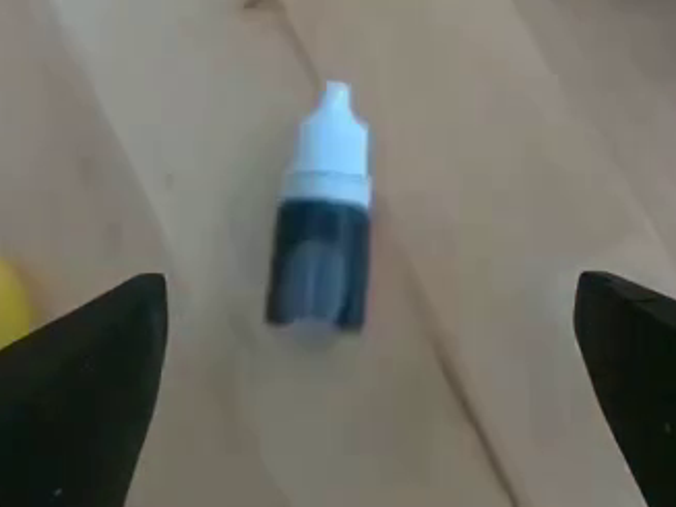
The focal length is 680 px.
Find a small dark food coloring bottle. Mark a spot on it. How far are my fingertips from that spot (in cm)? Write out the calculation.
Where the fingertips would meet: at (389, 307), depth: about 10.9 cm
Small dark food coloring bottle: at (319, 249), depth: about 12.2 cm
Ahead = object depth - fingertip depth = 12.2 - 10.9 = 1.3 cm
Right of the fingertips: about -1.1 cm
Down from the fingertips: about -0.8 cm
Total distance = sqrt(ahead^2 + right^2 + down^2) = sqrt(1.3^2 + (-1.1)^2 + (-0.8)^2) = 1.9 cm
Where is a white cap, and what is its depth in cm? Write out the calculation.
Position in the image: (329, 168)
Edge pixels: (298, 138), (366, 146)
Span in the image = sqrt((366 - 298)^2 + (146 - 138)^2) = 68 px
Real span: about 1.3 cm
Distance from the camera = focal length * real span / span in the image = 680 * 1.3 / 68 = 13.0 cm
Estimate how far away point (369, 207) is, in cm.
12.9
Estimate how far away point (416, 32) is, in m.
0.146
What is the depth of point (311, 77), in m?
0.146
